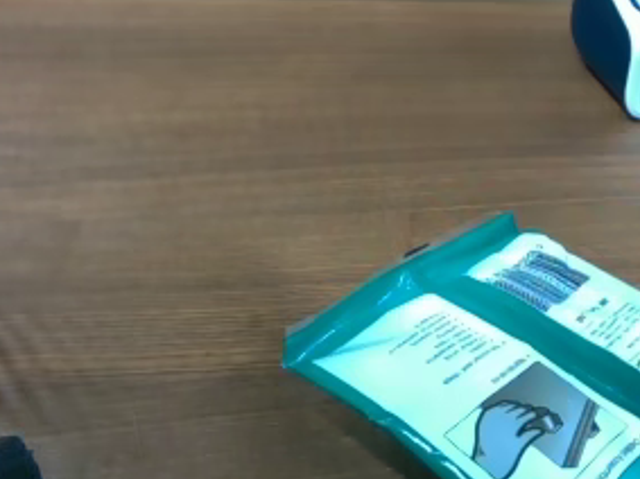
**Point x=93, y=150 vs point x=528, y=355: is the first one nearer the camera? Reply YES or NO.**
NO.

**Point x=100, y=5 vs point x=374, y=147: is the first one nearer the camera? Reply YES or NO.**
NO.

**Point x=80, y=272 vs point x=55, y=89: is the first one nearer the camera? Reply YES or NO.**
YES.

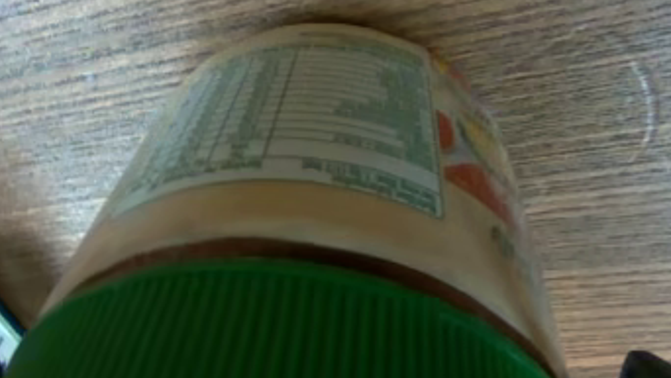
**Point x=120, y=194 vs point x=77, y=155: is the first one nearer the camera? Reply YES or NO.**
YES.

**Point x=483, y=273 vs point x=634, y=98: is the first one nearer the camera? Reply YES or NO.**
YES.

